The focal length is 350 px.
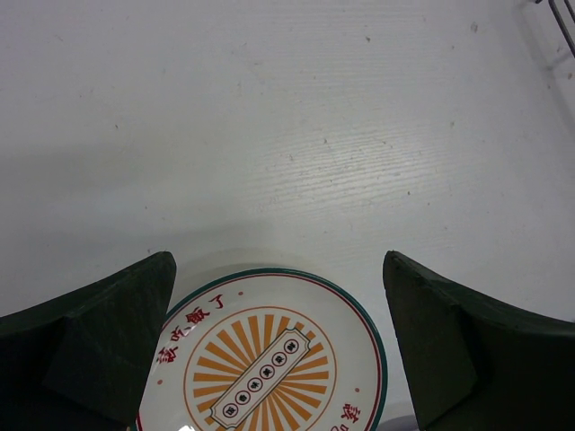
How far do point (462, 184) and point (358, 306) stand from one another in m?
0.14

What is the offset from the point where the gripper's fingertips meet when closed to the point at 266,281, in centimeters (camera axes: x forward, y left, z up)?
(11.6, 1.2, -3.0)

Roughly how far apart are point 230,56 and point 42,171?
0.15m

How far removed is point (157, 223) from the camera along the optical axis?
257mm

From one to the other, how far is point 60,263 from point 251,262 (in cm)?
13.5

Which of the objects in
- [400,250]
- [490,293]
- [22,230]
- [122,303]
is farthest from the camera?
[490,293]

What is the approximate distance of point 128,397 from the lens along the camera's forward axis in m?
0.11

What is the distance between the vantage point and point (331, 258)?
28.7cm

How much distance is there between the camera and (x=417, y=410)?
0.11 m

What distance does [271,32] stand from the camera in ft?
0.85

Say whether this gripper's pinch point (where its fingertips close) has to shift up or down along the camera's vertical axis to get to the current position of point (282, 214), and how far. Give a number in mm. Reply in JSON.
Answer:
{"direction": "up", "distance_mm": 21}

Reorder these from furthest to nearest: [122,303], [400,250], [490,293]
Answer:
[490,293]
[400,250]
[122,303]

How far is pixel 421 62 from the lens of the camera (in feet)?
0.94

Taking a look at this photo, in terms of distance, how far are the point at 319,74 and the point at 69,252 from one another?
22.5 centimetres

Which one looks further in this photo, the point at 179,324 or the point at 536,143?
the point at 536,143

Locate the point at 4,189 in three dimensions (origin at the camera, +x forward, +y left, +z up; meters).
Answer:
(0.234, 0.192, 0.021)

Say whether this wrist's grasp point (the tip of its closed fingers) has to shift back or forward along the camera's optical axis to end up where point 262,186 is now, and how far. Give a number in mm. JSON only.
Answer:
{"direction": "forward", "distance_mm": 120}

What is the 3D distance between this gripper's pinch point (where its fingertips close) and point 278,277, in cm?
11.7

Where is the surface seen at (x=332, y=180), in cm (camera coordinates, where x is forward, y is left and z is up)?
(28.0, -3.4, 3.2)

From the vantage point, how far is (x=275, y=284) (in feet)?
0.89

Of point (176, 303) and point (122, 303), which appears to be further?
point (176, 303)

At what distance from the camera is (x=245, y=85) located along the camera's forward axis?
26.0 cm

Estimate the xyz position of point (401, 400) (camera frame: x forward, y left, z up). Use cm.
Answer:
(31.5, -10.1, -16.3)

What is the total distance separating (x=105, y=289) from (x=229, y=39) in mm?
216

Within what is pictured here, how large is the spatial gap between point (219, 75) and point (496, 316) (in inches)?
9.40

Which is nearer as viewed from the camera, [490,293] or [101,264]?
[101,264]

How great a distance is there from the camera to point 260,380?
282 mm
